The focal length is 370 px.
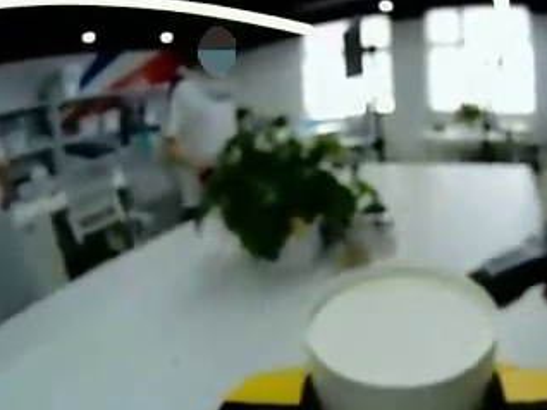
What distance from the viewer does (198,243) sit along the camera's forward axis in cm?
112.6

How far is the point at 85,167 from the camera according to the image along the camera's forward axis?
269.8cm

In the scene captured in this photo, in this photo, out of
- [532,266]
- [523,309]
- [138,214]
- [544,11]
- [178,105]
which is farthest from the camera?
[544,11]

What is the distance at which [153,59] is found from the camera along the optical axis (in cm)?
576.1

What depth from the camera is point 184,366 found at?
55.0 cm

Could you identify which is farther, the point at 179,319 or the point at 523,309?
the point at 179,319

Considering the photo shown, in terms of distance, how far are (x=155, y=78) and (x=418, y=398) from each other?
6506 mm

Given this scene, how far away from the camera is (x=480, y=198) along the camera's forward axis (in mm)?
1115

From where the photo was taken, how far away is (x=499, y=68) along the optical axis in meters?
4.204

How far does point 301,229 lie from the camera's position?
0.781 metres

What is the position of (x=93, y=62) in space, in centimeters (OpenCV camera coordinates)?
(-301.0, -213.5, 500.4)

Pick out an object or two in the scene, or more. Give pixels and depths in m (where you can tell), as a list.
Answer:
- white worktop (62, 391)
- potted plant (272, 190): 0.696 m

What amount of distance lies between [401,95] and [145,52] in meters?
4.342

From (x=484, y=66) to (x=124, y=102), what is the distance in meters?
5.351

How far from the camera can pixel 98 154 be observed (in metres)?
4.857

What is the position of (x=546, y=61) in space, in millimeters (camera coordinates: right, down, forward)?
(3622, -2114, 3780)

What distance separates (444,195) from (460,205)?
0.151m

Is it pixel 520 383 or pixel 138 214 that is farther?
pixel 138 214
